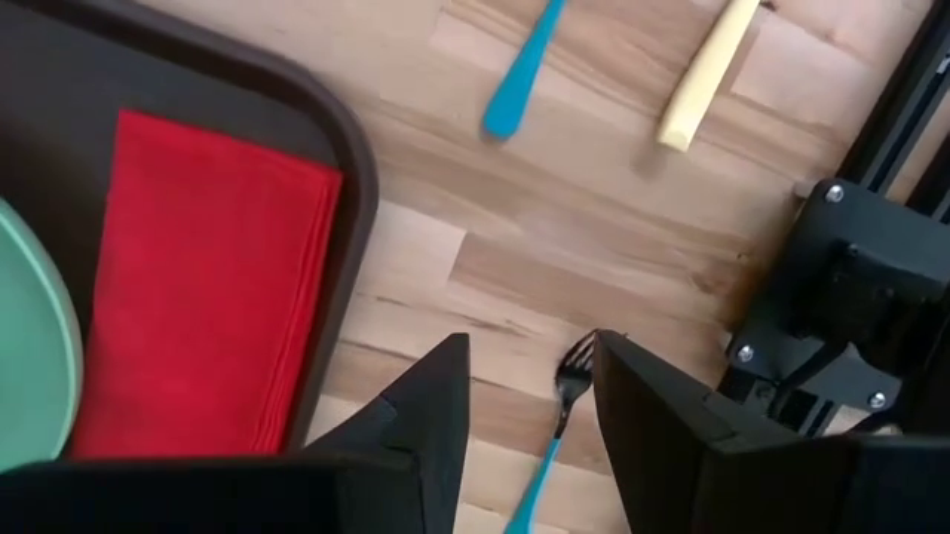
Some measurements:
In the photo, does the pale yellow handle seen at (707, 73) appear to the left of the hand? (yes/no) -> no
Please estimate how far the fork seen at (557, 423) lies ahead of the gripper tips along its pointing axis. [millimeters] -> 175mm
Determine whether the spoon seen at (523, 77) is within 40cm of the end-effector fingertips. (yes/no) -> yes
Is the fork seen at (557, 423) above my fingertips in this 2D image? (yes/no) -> no
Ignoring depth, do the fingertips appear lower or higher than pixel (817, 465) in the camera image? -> higher
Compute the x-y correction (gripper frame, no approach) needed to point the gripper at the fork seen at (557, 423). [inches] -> 1.6in to the right, then 6.2in down
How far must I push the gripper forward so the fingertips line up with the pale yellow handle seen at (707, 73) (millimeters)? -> 192mm
